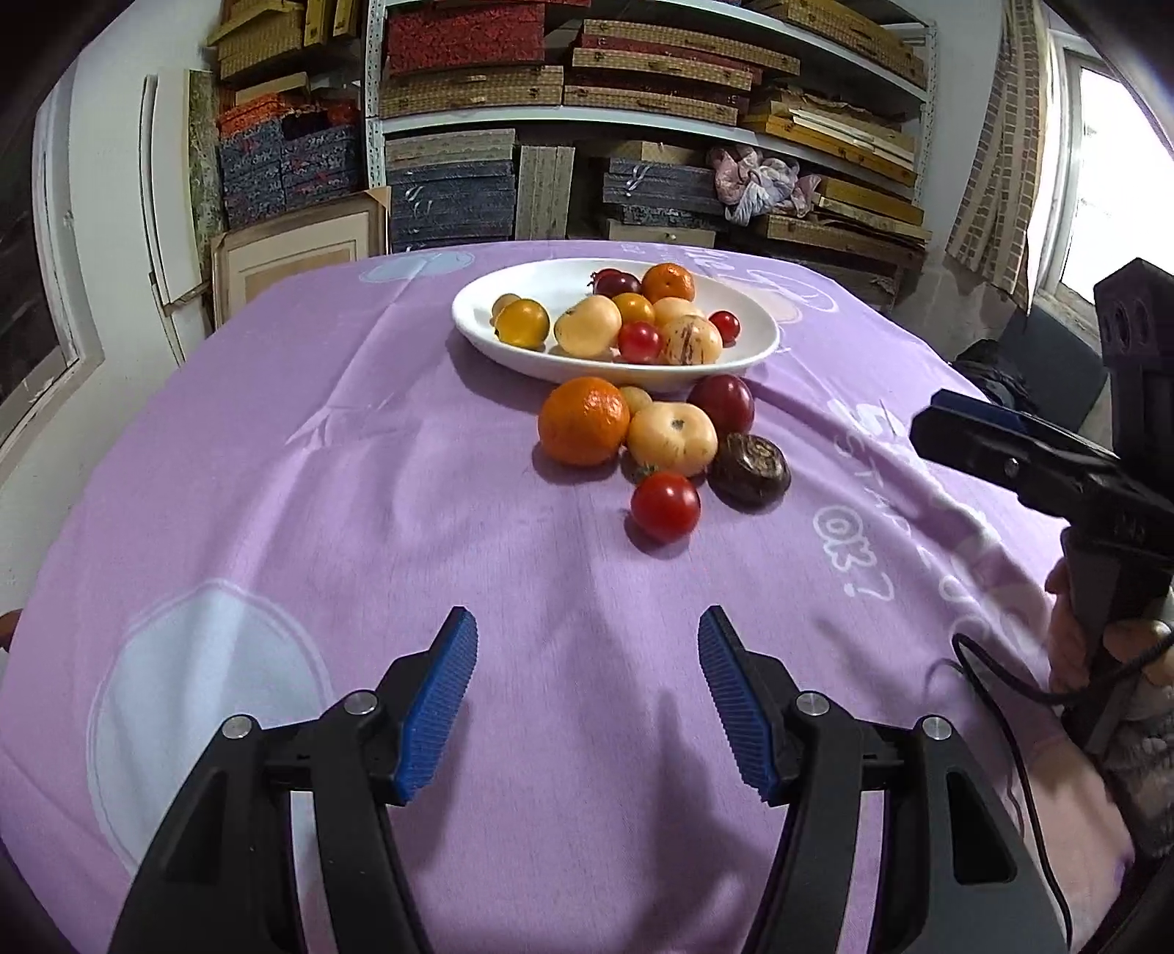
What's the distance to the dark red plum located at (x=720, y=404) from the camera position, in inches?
Depth: 9 in.
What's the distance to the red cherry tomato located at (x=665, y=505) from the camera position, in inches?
Depth: 7 in.
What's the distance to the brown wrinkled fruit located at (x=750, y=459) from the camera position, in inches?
Depth: 8 in.
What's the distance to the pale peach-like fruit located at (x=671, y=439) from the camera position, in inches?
Depth: 8 in.
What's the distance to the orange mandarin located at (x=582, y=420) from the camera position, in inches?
Depth: 8 in.
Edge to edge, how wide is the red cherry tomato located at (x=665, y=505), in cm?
Looks like 3 cm.
